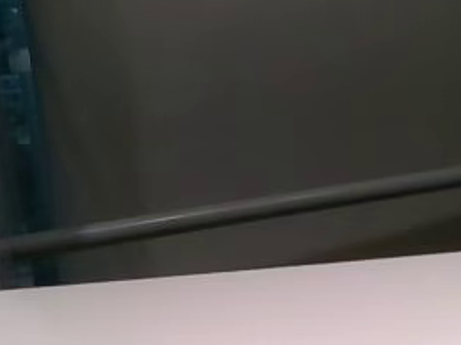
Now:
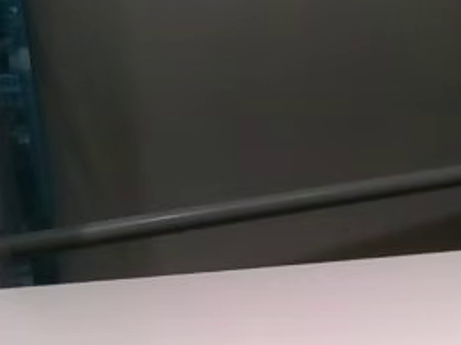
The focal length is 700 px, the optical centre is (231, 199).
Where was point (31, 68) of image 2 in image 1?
[31, 69]
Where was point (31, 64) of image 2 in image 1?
[31, 65]
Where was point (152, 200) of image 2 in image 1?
[154, 203]
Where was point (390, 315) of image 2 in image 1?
[403, 328]
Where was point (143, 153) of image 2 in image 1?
[145, 156]
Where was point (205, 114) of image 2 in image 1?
[208, 117]
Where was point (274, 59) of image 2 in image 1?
[279, 61]
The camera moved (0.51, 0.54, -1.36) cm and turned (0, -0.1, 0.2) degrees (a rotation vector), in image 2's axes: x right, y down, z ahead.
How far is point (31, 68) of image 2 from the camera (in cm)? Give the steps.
Same point in image 1: (31, 69)
Lens distortion: small
With the camera's turn undone = (31, 69) rotated by (0, 0.1, -0.2) degrees = (32, 70)
Shift in y = 70 - 68 = 2 px, too small to triangulate
Depth by eye ~ 85.5 cm
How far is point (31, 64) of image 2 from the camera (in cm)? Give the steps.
Same point in image 1: (31, 65)
Lens distortion: small
With the camera's turn undone = (31, 65) rotated by (0, 0.1, -0.2) degrees = (32, 66)
Shift in y = 66 - 64 = 2 px, too small to triangulate
Depth by eye ~ 85.2 cm
